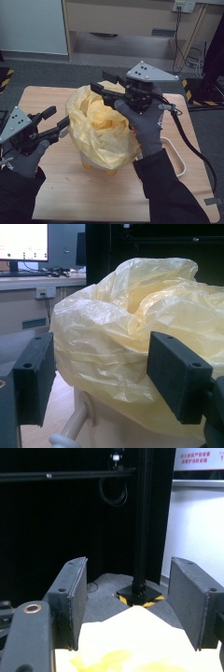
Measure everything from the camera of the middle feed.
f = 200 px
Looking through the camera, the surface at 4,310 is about 138.0 cm away.
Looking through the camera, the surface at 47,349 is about 8.7 cm away.
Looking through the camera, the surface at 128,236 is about 147.5 cm away.
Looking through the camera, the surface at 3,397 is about 5.7 cm away.
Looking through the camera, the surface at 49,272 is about 177.9 cm away.
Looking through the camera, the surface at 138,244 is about 144.5 cm away.
